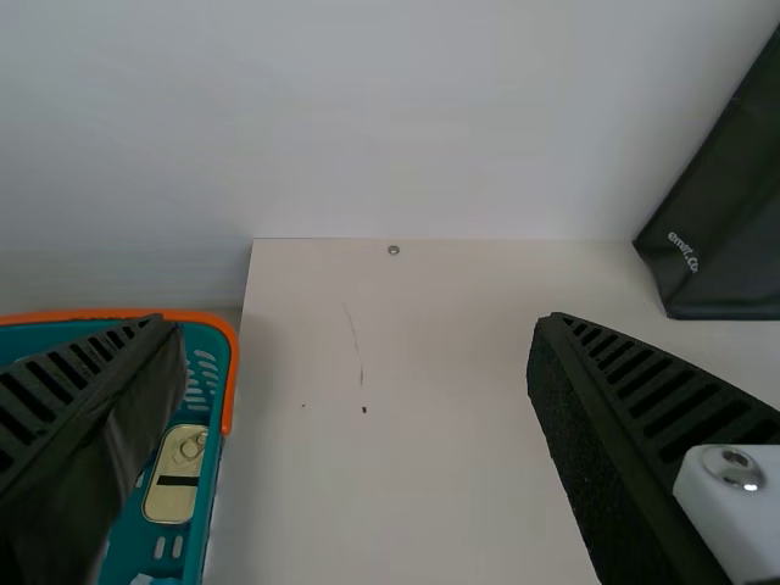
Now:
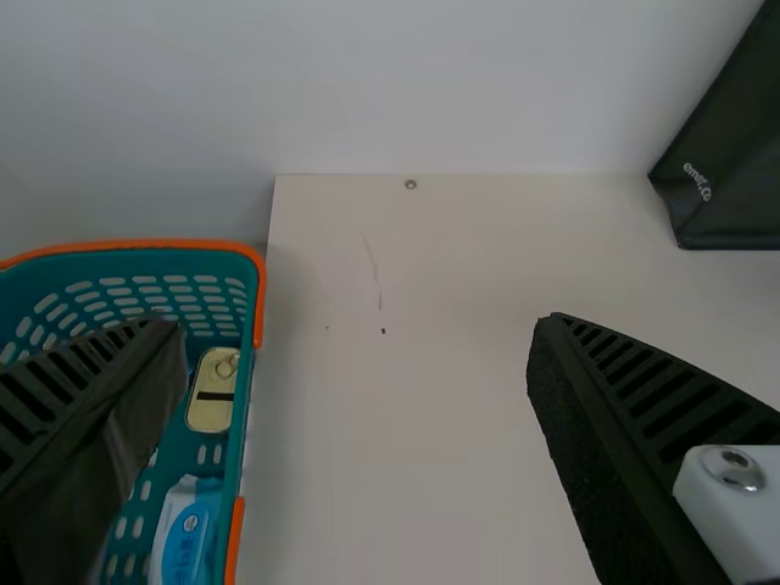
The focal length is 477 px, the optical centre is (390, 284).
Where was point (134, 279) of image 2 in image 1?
hidden
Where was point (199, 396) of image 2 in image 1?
[159, 481]
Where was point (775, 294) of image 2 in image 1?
[769, 366]
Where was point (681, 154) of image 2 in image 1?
[667, 223]
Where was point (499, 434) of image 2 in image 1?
[490, 528]
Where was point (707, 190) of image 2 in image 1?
[694, 260]
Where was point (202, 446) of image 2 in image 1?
[161, 538]
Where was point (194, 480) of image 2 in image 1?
[148, 581]
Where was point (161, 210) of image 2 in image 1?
[130, 273]
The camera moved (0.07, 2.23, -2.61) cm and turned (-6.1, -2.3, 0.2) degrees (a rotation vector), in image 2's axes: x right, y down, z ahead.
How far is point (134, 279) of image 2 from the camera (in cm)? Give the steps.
In image 1: hidden, so can't triangulate
Depth by eye ≈ 51.7 cm
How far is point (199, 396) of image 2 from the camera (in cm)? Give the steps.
In image 1: (159, 481)
Lens distortion: small
Corrected for the turn = (159, 481) rotated by (6.1, 2.3, -0.2) degrees = (191, 422)
Disparity in y = 422 - 396 = 26 px
Pixels from centre = 422 - 284 = 138 px
Depth = (focal length × move down - pixels from centre × move ahead) / disparity = (477 × 2.23 - 138 × (-2.61)) / 26 = (1063.71 - (-360.18)) / 26 = 1423.89 / 26 = 54.8 cm
